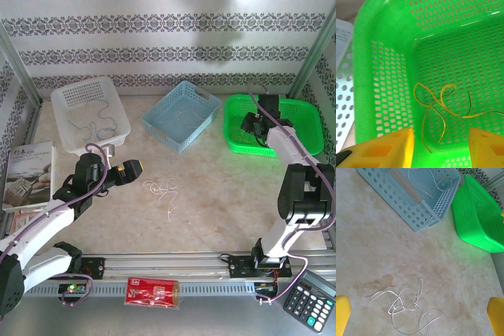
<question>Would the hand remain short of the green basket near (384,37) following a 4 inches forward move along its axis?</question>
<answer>Yes.</answer>
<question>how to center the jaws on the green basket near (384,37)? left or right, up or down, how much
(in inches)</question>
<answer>3.1 to the left, 1.5 up</answer>
